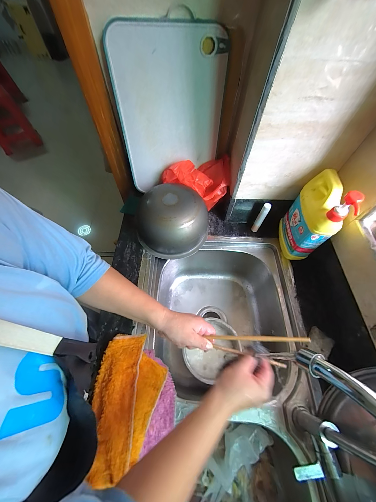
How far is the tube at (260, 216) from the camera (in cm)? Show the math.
Endpoints: (269, 203), (252, 231)
Physical size: about 10.3 cm
Size in pixels = sqrt((269 - 252)^2 + (231 - 203)^2) = 33 px
Focal length: about 190 px
Distance from the camera = focal length * physical size / size in pixels = 190 * 10.3 / 33 = 59.3 cm
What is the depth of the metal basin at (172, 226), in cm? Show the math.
Endpoints: (172, 183), (172, 259)
Physical size: about 22.4 cm
Size in pixels = 259 - 183 = 76 px
Distance from the camera = focal length * physical size / size in pixels = 190 * 22.4 / 76 = 56.0 cm
